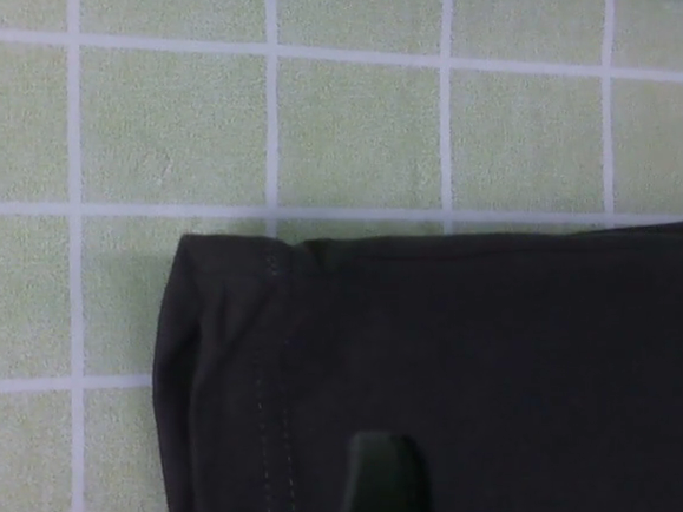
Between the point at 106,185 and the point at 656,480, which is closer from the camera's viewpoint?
the point at 106,185

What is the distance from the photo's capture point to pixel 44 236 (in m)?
0.23

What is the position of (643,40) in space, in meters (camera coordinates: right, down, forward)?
(0.081, -0.058, 0.297)

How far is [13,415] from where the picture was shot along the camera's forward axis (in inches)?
8.98

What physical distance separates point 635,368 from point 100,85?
154mm

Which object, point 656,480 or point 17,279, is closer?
point 17,279

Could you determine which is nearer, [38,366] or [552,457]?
[38,366]

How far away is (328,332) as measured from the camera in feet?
0.83

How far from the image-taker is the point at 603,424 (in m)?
0.28

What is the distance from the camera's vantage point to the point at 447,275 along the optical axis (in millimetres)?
267

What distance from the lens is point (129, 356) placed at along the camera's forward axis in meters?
0.24

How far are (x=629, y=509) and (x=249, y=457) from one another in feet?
0.34

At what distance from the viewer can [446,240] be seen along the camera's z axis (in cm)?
26.8

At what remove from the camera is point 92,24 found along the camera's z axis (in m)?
0.24

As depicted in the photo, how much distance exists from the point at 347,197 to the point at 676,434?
10.9cm

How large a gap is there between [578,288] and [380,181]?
60 mm

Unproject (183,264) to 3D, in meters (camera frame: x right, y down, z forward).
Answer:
(-0.036, 0.002, 0.244)

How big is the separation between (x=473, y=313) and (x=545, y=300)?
0.02 metres

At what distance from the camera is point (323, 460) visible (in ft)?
0.82

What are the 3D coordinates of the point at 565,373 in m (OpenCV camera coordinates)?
(0.057, 0.030, 0.277)

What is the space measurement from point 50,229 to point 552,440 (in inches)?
5.33
